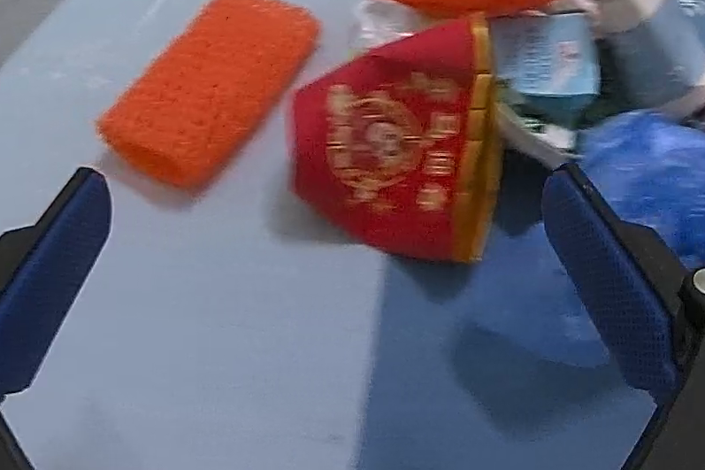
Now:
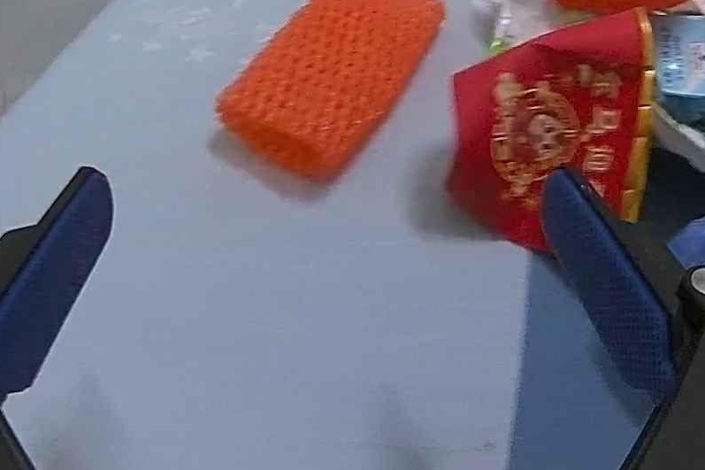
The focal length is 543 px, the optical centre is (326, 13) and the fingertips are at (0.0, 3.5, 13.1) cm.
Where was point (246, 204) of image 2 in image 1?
[126, 216]
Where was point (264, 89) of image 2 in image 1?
[136, 111]
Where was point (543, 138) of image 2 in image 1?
[383, 144]
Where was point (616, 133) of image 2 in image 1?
[455, 137]
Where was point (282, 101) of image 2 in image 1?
[150, 121]
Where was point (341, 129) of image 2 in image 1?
[202, 144]
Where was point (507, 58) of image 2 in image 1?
[346, 71]
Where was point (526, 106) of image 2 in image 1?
[363, 115]
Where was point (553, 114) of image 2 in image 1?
[392, 122]
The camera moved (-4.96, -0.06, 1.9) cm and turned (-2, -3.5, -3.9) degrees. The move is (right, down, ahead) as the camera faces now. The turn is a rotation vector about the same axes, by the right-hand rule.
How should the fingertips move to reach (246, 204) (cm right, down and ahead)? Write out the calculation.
In image 1: (126, 216)
Lens distortion: too large to triangulate
Depth by eye ≈ 21.1 cm
Right of the camera ≈ -3.3 cm
Down from the camera ≈ 7.8 cm
Offset = (right, down, depth) − fingertips = (-3.3, 7.8, 21.1) − (0.0, 3.5, 13.1) = (-3.3, 4.3, 8.0) cm
Between the fingers? no
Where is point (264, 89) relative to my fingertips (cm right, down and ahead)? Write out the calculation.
In image 1: (136, 111)
Lens distortion: too large to triangulate
Depth by eye ≈ 22.6 cm
Right of the camera = (x − centre x) × depth ÷ focal length = (264 − 326) × 22.6 ÷ 543 = -2.6 cm
Down from the camera = (y − centre y) × depth ÷ focal length = (89 − 13) × 22.6 ÷ 543 = 3.2 cm
Offset = (right, down, depth) − fingertips = (-2.6, 3.2, 22.6) − (0.0, 3.5, 13.1) = (-2.6, -0.3, 9.5) cm
Between the fingers? no
